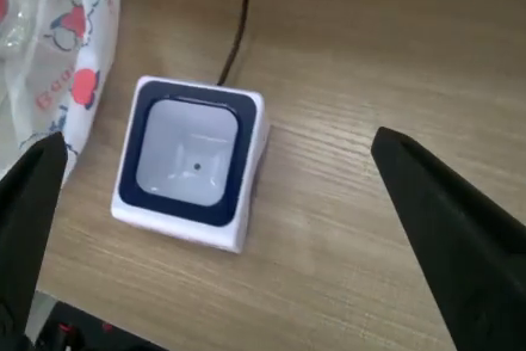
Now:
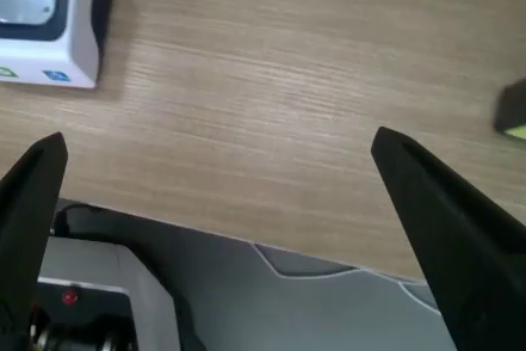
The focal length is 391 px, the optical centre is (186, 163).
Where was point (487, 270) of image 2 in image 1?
on the gripper
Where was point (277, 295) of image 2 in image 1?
out of view
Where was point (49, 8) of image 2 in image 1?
[218, 195]
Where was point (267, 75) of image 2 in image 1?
hidden
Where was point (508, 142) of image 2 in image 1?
out of view
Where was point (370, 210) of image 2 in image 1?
out of view
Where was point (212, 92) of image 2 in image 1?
[365, 278]
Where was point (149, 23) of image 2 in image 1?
[300, 190]
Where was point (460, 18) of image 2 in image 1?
out of view
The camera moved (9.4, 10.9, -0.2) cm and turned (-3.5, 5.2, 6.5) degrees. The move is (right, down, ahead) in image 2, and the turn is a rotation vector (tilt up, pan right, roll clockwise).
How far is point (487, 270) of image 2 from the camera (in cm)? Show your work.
In image 1: it moves with the camera, so can't triangulate
Estimated depth ≈ 7.3 cm
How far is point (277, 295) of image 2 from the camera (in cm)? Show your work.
In image 1: out of view, so can't triangulate
Estimated depth ≈ 98.0 cm
